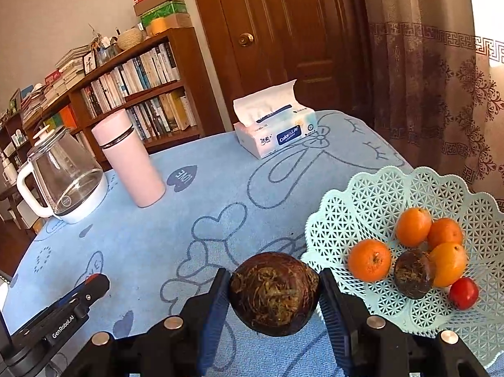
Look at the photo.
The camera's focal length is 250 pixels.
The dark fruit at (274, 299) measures 0.04 metres across.
